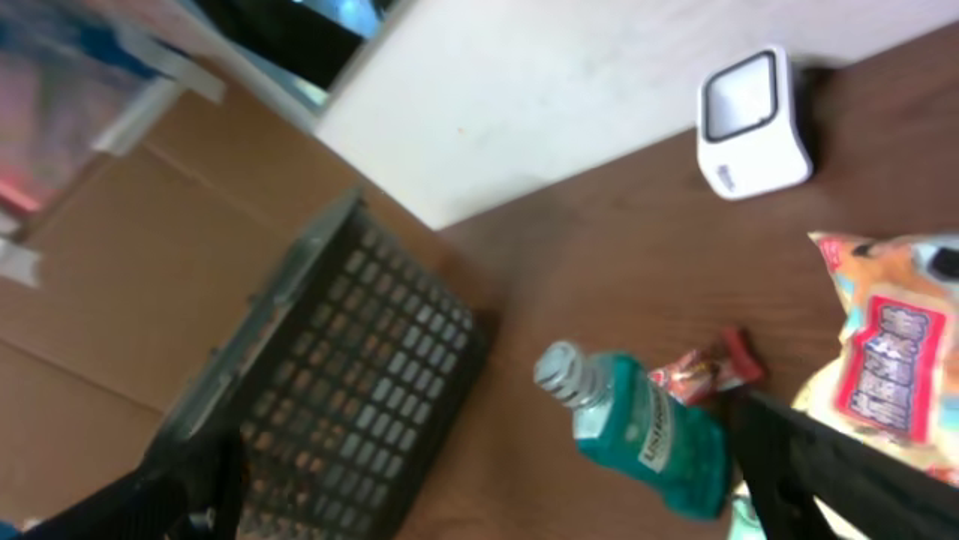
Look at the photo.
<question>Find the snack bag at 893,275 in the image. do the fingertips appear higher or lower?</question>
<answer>The fingertips are lower in the image.</answer>
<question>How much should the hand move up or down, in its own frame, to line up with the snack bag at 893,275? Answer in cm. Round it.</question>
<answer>Go 5 centimeters down.</answer>
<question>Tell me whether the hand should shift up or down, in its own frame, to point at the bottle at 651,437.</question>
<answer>You'd move down.</answer>
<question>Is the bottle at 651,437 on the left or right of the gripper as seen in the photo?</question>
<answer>My answer: right.</answer>
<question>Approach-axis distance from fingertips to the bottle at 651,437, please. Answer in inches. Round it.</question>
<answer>The bottle at 651,437 is 6 inches ahead.</answer>
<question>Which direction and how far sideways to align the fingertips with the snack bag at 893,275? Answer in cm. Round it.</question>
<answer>Approximately 24 centimeters to the right.</answer>
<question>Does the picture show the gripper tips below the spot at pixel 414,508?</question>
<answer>No.</answer>
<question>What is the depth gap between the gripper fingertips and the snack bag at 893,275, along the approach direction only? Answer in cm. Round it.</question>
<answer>18 centimeters or so.</answer>
